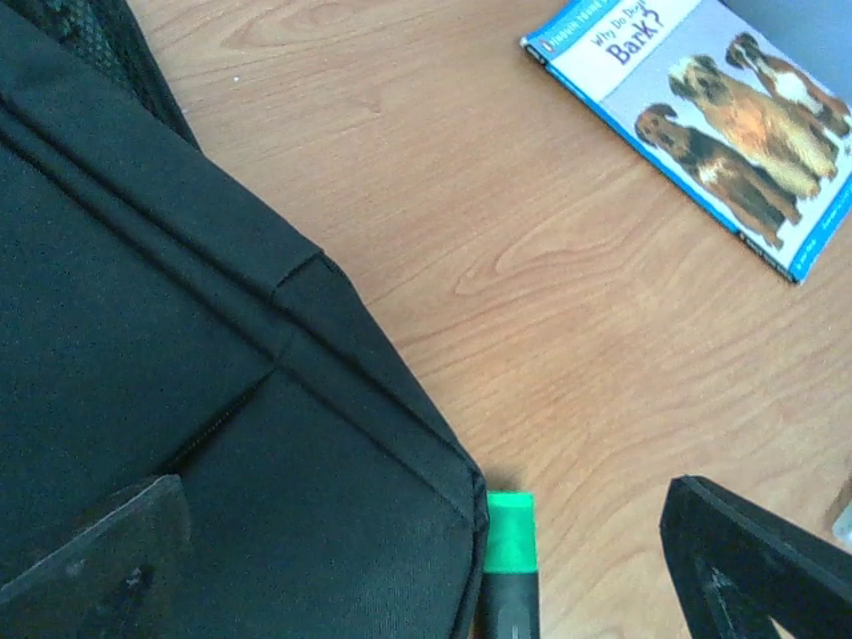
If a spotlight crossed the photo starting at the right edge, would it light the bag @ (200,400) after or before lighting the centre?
after
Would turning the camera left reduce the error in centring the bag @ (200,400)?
yes
